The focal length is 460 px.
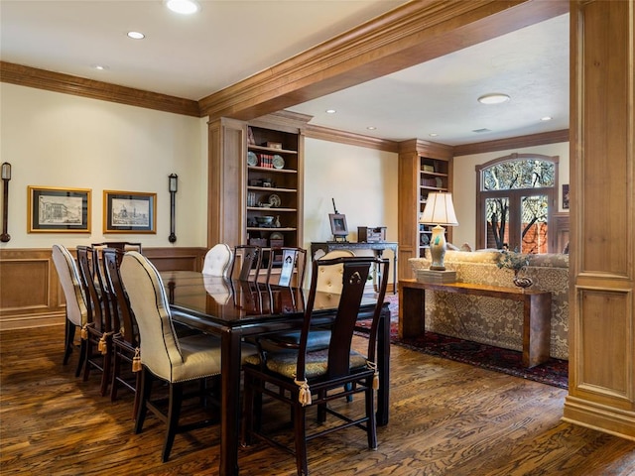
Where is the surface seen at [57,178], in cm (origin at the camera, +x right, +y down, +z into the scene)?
(-293, -66, 518)

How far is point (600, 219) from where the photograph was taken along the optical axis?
2.61m

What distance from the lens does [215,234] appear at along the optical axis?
19.5ft

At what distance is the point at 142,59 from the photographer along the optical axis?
468cm

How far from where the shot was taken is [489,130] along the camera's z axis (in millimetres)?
7562

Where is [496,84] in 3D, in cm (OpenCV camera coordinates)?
(204, -175, 525)

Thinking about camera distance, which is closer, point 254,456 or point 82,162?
point 254,456

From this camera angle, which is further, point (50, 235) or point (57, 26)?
point (50, 235)

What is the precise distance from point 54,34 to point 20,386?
3011 mm

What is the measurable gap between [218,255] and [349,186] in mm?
3999

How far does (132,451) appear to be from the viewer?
2.29 metres

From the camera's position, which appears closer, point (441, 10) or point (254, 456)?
point (254, 456)

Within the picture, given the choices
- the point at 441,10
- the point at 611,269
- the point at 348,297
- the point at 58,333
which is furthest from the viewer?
the point at 58,333

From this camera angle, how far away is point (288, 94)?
15.7ft

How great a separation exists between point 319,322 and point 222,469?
79cm

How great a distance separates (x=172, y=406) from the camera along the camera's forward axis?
2.26 m

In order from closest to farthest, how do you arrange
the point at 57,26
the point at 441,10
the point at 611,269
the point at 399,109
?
the point at 611,269 < the point at 441,10 < the point at 57,26 < the point at 399,109

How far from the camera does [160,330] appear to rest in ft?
7.34

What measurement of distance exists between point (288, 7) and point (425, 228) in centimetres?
607

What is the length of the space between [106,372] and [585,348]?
3012mm

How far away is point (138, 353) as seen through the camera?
2582mm

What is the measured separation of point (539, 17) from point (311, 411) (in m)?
2.93

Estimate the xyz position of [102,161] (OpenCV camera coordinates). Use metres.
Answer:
(-2.55, -0.91, 5.46)
